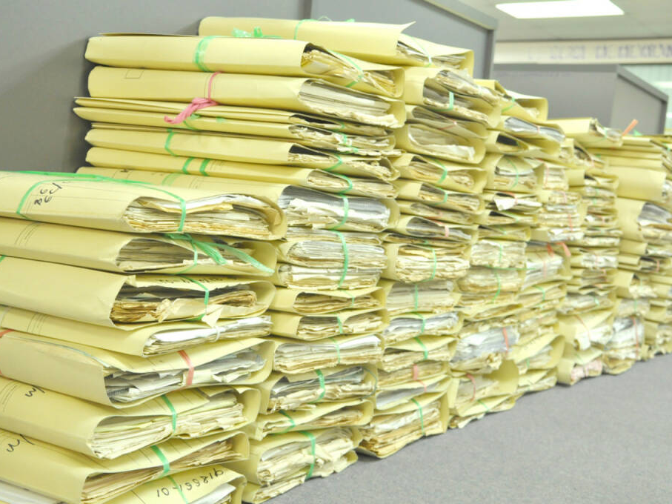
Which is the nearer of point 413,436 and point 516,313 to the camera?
point 413,436

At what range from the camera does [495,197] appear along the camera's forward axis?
2.83 meters

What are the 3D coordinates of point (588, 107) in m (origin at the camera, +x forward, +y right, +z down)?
(4.44, 1.52, -0.87)

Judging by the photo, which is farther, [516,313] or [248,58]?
[516,313]

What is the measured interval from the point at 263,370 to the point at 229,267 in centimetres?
33

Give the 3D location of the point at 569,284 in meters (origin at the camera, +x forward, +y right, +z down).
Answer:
(3.75, 1.19, 0.16)

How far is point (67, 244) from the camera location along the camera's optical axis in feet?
5.02

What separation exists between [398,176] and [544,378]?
5.90 ft

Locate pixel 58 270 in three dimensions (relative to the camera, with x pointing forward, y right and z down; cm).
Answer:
(154, -58, 4)

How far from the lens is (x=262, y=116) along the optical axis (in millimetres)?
1919

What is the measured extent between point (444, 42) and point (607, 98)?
5.63 ft

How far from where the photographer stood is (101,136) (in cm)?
213

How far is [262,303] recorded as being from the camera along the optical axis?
6.14 feet

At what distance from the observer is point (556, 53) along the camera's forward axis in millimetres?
10117

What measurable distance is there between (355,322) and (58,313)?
954 millimetres

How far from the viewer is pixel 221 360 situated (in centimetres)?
177

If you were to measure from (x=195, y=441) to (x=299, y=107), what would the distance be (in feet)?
2.85

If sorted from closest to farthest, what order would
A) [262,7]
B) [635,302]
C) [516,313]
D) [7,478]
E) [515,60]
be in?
[7,478]
[262,7]
[516,313]
[635,302]
[515,60]

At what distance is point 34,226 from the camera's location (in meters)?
1.61

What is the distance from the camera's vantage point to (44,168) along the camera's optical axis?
6.73 feet

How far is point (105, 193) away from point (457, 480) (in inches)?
56.3

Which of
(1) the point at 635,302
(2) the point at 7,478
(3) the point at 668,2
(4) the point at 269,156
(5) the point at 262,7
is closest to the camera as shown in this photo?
(2) the point at 7,478
